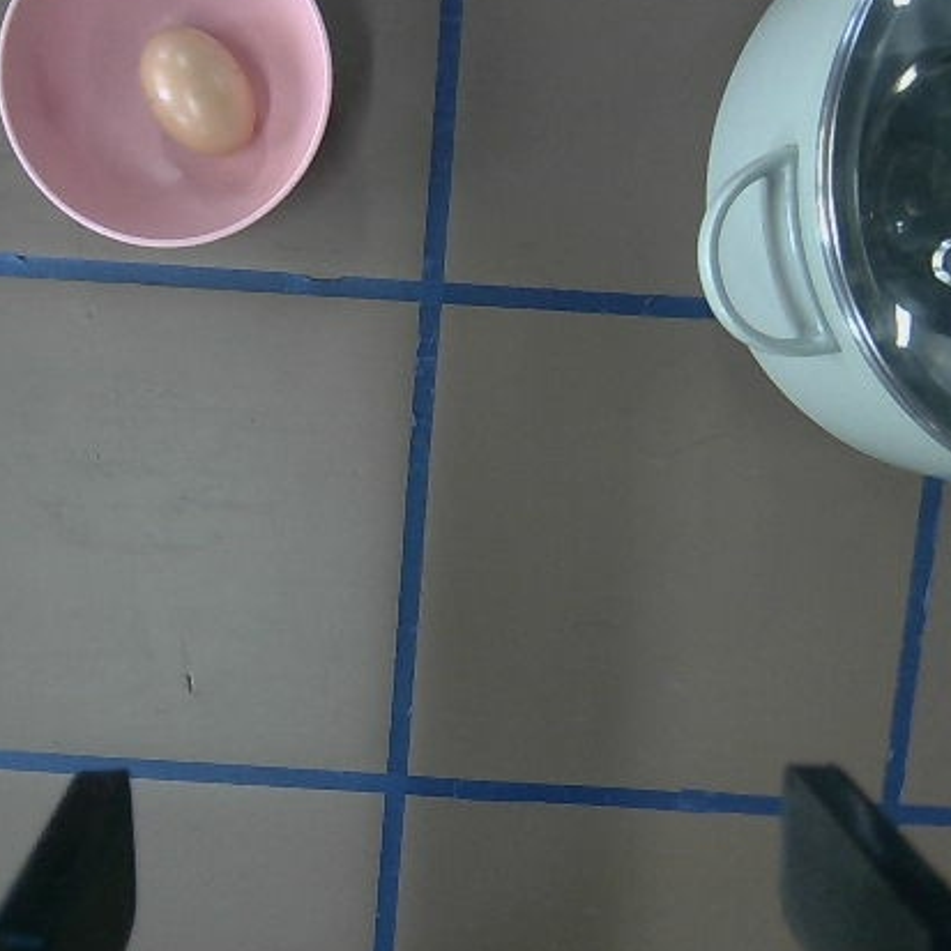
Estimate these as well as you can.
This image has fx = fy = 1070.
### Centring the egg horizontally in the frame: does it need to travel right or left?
right

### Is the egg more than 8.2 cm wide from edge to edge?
no

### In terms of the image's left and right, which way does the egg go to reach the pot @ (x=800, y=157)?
right

